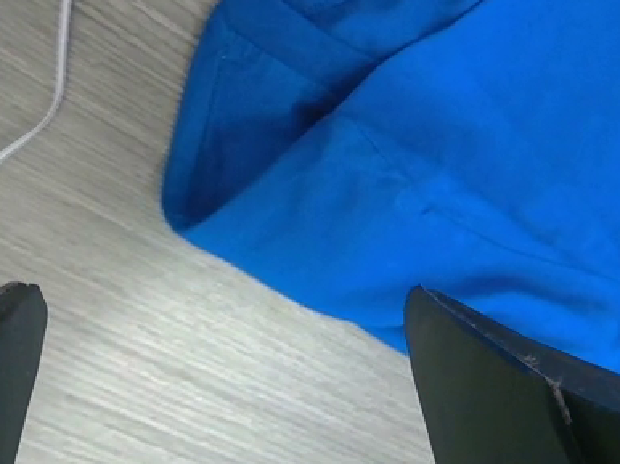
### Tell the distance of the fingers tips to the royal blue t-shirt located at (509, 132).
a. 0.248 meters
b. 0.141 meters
b.

